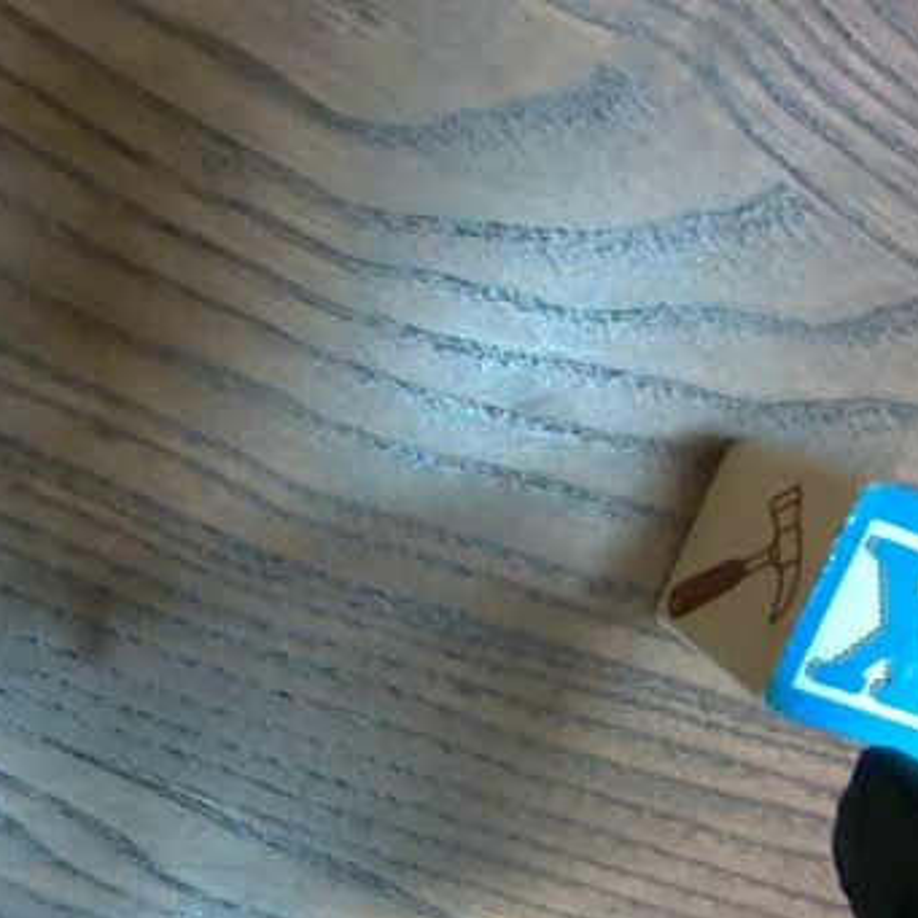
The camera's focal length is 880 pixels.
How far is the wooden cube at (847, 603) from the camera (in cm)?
10.5
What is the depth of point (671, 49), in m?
0.119
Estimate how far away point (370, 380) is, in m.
0.123
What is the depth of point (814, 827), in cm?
14.9
